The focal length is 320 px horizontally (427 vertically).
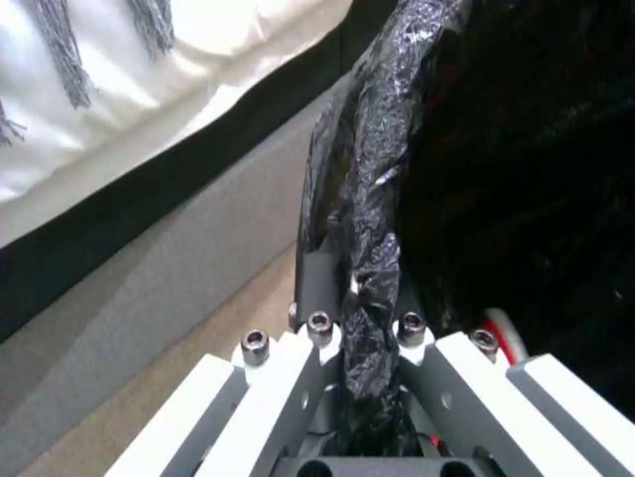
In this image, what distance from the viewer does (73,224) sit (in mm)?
313

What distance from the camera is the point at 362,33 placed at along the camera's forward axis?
622 mm

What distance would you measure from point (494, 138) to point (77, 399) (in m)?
0.51

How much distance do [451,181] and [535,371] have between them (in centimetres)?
13.1

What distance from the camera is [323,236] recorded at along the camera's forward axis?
5.43 inches

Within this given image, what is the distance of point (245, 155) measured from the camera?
47.3cm

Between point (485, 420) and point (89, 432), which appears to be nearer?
point (485, 420)

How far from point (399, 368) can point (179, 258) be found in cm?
41.0

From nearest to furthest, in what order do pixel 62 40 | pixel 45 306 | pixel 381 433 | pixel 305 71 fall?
pixel 381 433 → pixel 62 40 → pixel 45 306 → pixel 305 71

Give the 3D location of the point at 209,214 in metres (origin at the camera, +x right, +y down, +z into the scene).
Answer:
(-0.155, -0.029, 0.455)

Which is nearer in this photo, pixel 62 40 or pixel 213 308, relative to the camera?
pixel 62 40

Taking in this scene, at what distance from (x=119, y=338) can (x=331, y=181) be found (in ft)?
1.36

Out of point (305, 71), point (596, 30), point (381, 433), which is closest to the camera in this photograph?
point (381, 433)

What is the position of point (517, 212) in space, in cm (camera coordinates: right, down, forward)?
(13.0, -1.4, 21.2)

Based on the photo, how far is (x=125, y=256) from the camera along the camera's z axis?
38.7cm

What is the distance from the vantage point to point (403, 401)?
0.10m

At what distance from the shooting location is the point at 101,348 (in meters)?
0.41

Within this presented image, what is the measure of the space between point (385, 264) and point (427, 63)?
0.05 metres

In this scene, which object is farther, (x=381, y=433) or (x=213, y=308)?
(x=213, y=308)

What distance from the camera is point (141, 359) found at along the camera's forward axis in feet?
1.53

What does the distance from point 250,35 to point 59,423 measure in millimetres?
431

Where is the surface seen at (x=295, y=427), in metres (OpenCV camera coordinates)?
(-0.006, 0.034, 0.080)

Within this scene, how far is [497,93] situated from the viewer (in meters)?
0.16
